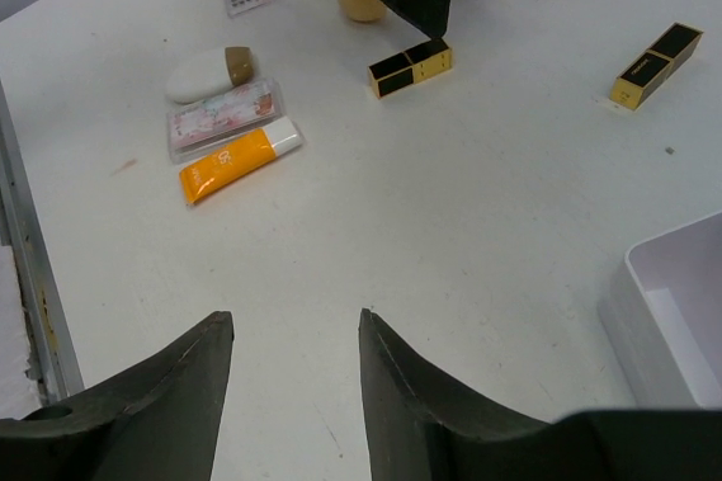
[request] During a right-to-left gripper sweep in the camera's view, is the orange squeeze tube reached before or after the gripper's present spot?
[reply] after
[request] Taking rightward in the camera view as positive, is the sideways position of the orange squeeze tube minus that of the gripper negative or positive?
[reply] negative
